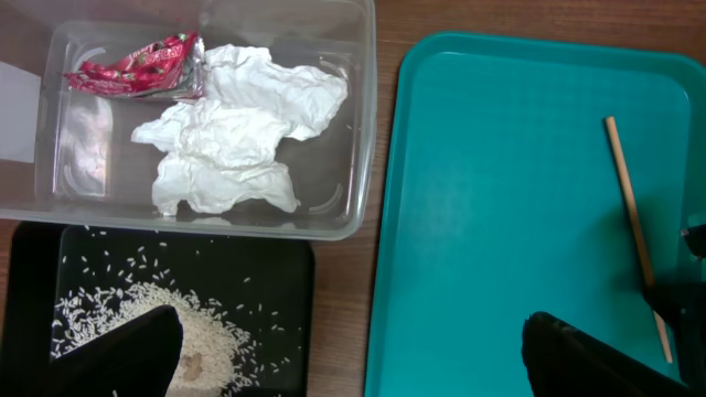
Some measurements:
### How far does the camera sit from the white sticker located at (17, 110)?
around 30.7 cm

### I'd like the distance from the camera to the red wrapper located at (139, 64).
around 32.0 cm

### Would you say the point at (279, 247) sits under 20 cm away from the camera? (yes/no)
no

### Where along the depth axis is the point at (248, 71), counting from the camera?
around 33.8 cm

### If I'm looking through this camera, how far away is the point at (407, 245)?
around 34.9 cm

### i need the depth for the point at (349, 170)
around 34.9 cm

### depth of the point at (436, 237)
around 34.9 cm

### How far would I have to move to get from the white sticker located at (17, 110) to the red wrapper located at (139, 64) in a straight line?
around 10.9 cm

